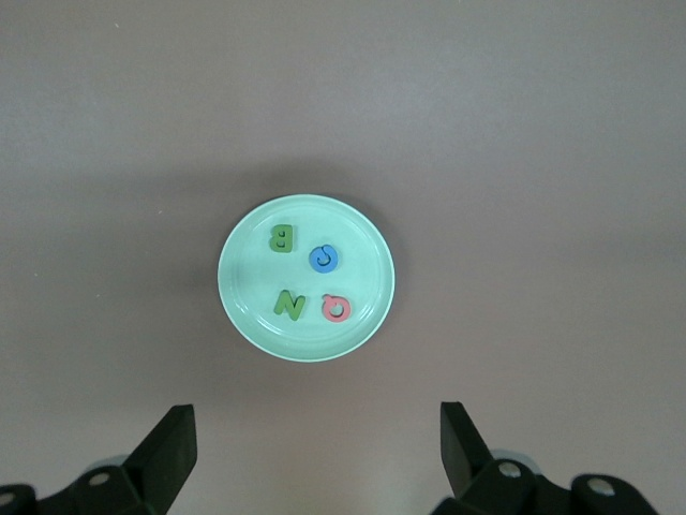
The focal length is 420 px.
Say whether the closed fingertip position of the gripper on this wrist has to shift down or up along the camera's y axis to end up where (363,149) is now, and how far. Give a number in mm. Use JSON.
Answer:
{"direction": "up", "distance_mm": 179}

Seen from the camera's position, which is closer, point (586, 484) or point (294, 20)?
point (586, 484)

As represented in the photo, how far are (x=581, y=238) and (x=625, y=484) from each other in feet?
1.46

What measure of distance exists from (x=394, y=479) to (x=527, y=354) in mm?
251

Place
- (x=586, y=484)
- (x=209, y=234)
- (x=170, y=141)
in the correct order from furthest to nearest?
1. (x=209, y=234)
2. (x=170, y=141)
3. (x=586, y=484)

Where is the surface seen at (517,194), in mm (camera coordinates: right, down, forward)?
(194, -73, 466)

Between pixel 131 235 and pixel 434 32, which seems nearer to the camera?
pixel 434 32

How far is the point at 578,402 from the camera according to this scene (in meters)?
0.54

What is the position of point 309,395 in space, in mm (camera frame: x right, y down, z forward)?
(-47, 176, 536)

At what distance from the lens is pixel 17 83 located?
0.43 meters

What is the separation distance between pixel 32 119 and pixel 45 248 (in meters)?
0.14

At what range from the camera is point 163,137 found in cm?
44.6

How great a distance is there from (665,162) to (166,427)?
549 mm

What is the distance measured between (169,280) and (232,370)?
0.450ft

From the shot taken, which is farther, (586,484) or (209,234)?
(209,234)

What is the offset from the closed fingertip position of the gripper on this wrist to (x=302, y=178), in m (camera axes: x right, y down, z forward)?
(-0.036, -0.149, 0.296)

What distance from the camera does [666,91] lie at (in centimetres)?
43.6

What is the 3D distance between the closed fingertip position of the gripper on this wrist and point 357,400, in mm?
395

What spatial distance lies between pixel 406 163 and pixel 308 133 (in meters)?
0.11

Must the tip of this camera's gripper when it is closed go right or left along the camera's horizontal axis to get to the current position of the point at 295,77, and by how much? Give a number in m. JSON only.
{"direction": "left", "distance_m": 0.041}

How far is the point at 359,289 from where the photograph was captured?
49.1cm

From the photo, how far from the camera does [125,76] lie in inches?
16.87

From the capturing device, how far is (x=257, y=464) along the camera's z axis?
56.5cm

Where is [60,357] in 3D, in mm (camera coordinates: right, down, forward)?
(-359, 124, 518)

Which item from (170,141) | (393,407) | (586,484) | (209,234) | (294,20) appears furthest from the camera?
(393,407)

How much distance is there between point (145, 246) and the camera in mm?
479

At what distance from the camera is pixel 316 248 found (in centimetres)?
47.4
